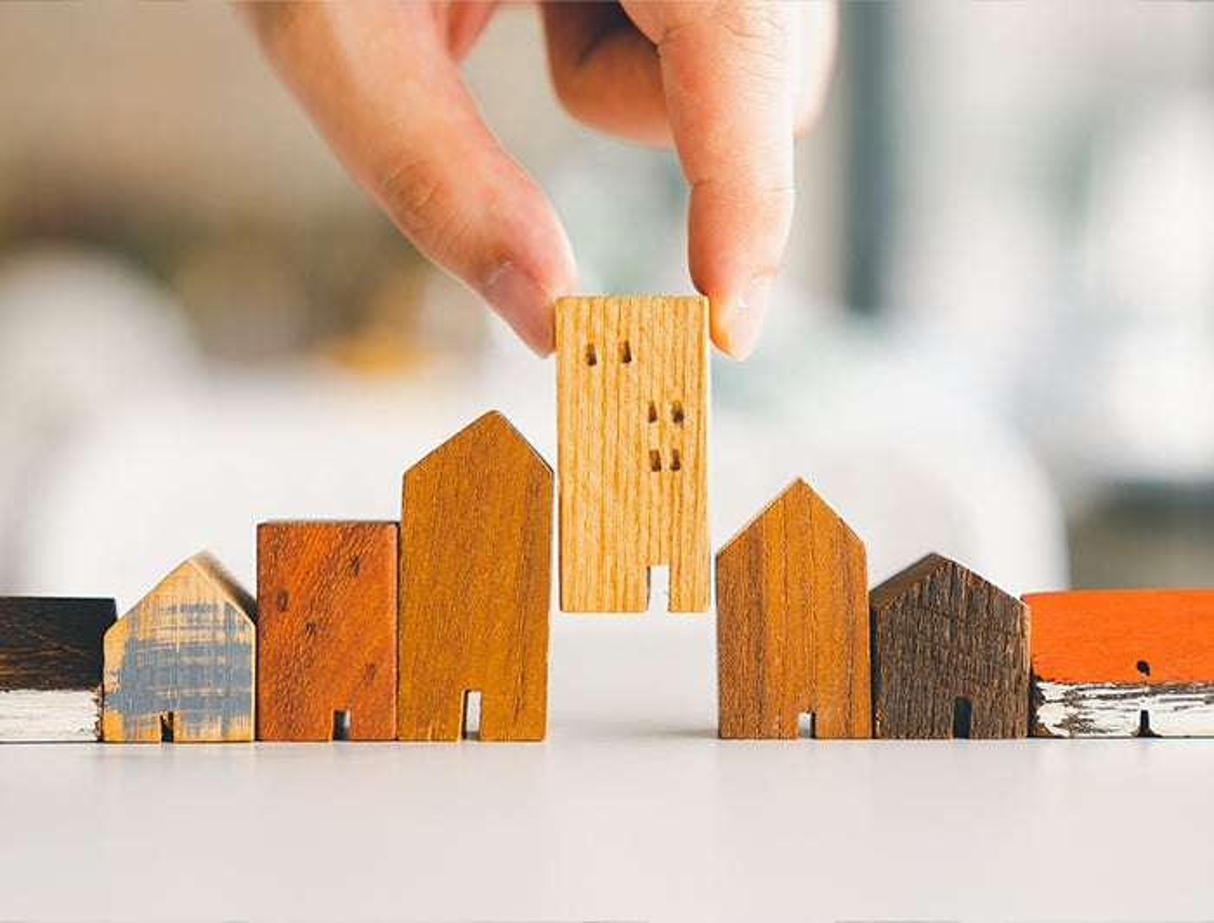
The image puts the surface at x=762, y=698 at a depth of 272 mm.
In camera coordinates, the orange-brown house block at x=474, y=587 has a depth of 269 mm.
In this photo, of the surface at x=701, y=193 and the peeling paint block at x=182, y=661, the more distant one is the surface at x=701, y=193.
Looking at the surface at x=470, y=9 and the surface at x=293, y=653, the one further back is the surface at x=470, y=9.
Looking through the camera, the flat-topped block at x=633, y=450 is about 261 mm away.
